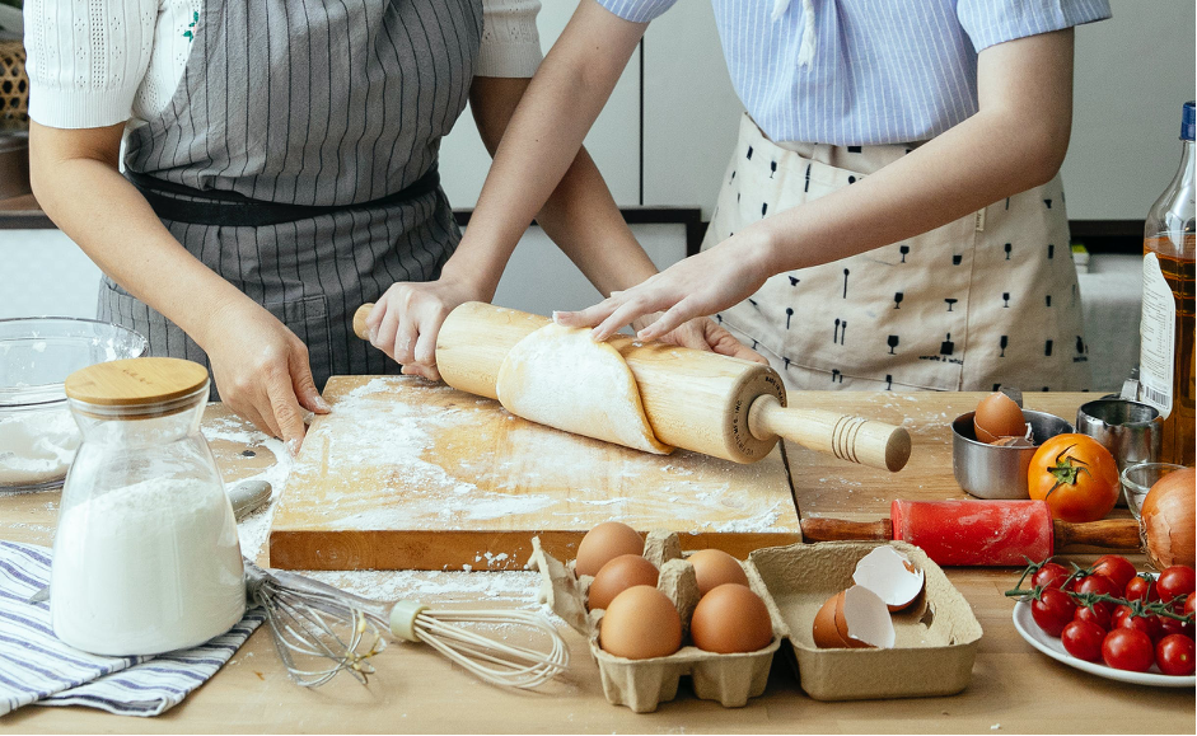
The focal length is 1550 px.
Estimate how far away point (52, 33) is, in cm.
129.2
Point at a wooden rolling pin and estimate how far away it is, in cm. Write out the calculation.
Location: (674, 393)
Edge pixels: (358, 313), (907, 450)
Apparent span = sqrt((907 - 358)**2 + (450 - 313)**2) = 566 px
Physical span ~ 44.0 cm
Distance = focal length * physical span / apparent span = 1550 * 44.0 / 566 = 120.5 cm
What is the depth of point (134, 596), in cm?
93.1
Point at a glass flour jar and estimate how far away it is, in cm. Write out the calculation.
Location: (144, 515)
Edge pixels: (139, 360), (146, 652)
Apparent span = sqrt((146 - 139)**2 + (652 - 360)**2) = 292 px
Physical span ~ 17.7 cm
Distance = focal length * physical span / apparent span = 1550 * 17.7 / 292 = 94.0 cm
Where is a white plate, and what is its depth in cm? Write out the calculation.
Location: (1085, 666)
Edge pixels: (1014, 626), (1191, 687)
Apparent span = sqrt((1191 - 1014)**2 + (687 - 626)**2) = 187 px
Physical span ~ 11.4 cm
Distance = focal length * physical span / apparent span = 1550 * 11.4 / 187 = 94.5 cm
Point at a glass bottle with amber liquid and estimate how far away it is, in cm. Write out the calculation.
Location: (1173, 305)
Edge pixels: (1170, 460), (1188, 102)
Apparent span = sqrt((1188 - 1170)**2 + (460 - 102)**2) = 358 px
Physical span ~ 25.7 cm
Distance = focal length * physical span / apparent span = 1550 * 25.7 / 358 = 111.3 cm
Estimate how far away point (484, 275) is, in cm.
149.2
